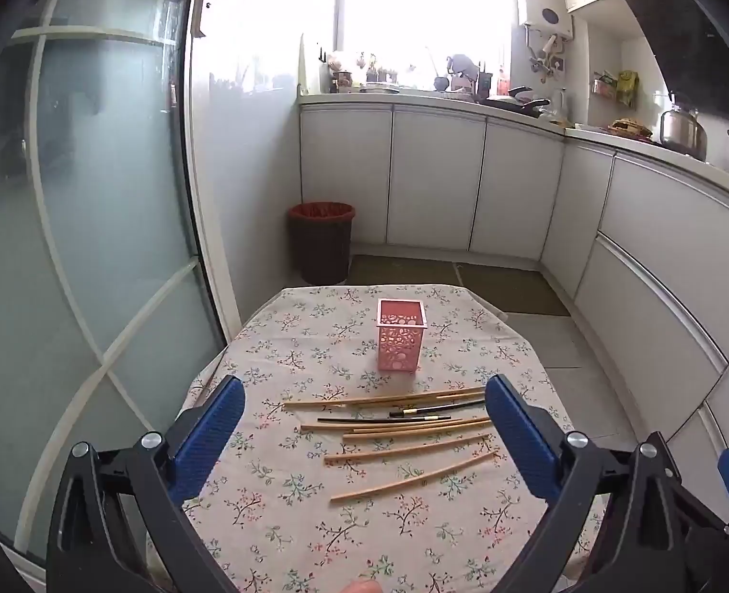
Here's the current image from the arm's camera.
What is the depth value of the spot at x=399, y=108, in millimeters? 1109
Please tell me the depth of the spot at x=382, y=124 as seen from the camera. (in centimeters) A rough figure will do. 110
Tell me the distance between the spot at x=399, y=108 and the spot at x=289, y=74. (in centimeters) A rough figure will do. 50
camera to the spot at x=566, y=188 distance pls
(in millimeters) 1056
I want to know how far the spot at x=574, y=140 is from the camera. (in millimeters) 1031
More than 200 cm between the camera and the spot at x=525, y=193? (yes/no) No
